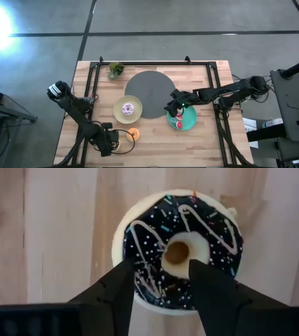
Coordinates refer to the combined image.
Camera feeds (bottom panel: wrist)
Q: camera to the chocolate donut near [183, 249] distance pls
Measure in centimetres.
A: ~13.1 cm
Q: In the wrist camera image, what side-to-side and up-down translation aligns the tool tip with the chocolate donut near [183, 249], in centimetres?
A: 1.5 cm to the right, 0.1 cm up
